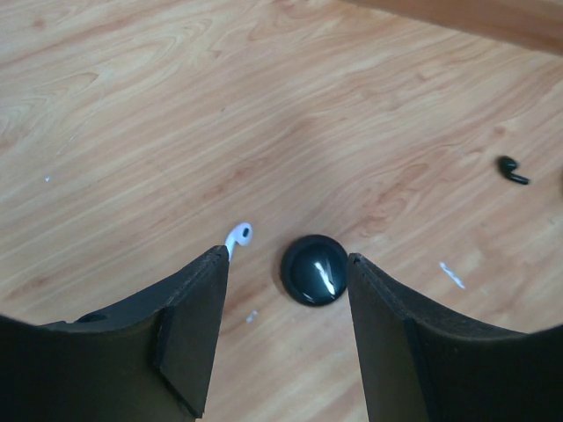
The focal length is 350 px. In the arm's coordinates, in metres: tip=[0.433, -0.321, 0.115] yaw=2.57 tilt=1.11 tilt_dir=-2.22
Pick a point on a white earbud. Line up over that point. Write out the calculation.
White earbud: at (241, 235)
Where the gripper would land: (265, 270)
Error right in the picture: about -0.018 m
Error up in the picture: about 0.023 m
Picture right, in the arm's axes = (cos(yaw), sin(yaw)) = (cos(2.57), sin(2.57)) = (-0.841, 0.541)
Picture up, in the arm's axes = (-sin(yaw), cos(yaw)) = (-0.541, -0.841)
Move = error right * picture right + error up * picture up = -0.018 * (-0.841, 0.541) + 0.023 * (-0.541, -0.841) = (0.003, -0.029) m
New position = tip + move = (0.433, -0.321) + (0.003, -0.029) = (0.436, -0.350) m
Distance to move = sqrt(0.003^2 + (-0.029)^2) = 0.029 m
Lined up before moving (within 0.02 m)? 0.029 >= 0.02, so no
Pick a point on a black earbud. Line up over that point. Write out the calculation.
Black earbud: at (507, 164)
Where the gripper would land: (265, 270)
Error right in the picture: about 0.196 m
Error up in the picture: about 0.093 m
Picture right, in the arm's axes = (cos(yaw), sin(yaw)) = (cos(2.57), sin(2.57)) = (-0.841, 0.541)
Picture up, in the arm's axes = (-sin(yaw), cos(yaw)) = (-0.541, -0.841)
Move = error right * picture right + error up * picture up = 0.196 * (-0.841, 0.541) + 0.093 * (-0.541, -0.841) = (-0.215, 0.028) m
New position = tip + move = (0.433, -0.321) + (-0.215, 0.028) = (0.218, -0.293) m
Distance to move = sqrt((-0.215)^2 + 0.028^2) = 0.217 m
Lined up before moving (within 0.02 m)? 0.217 >= 0.02, so no
